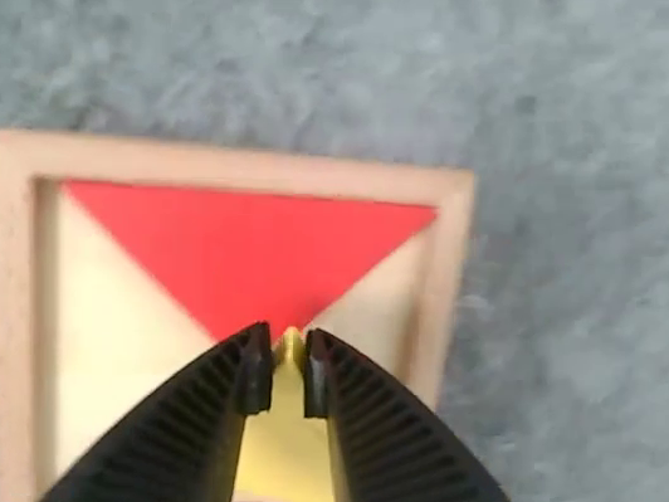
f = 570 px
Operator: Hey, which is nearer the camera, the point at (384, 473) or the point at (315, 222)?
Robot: The point at (384, 473).
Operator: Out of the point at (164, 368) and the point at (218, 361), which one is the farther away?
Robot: The point at (164, 368).
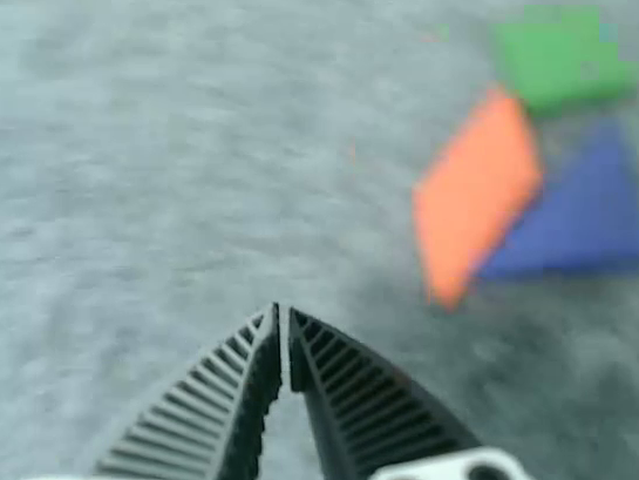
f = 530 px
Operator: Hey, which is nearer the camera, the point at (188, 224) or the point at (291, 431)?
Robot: The point at (291, 431).
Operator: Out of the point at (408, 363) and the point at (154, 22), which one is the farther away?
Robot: The point at (154, 22).
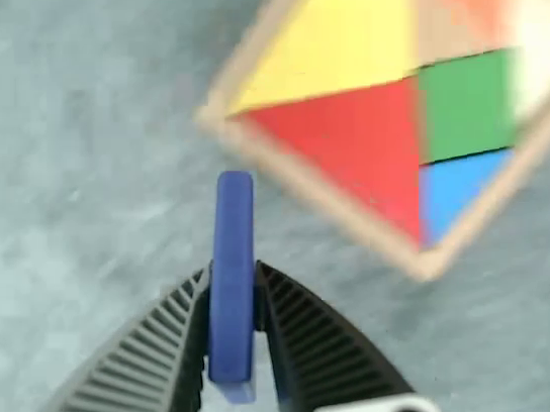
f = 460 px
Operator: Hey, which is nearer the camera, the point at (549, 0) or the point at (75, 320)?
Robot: The point at (549, 0).
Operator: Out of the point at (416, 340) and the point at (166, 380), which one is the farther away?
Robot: The point at (416, 340).
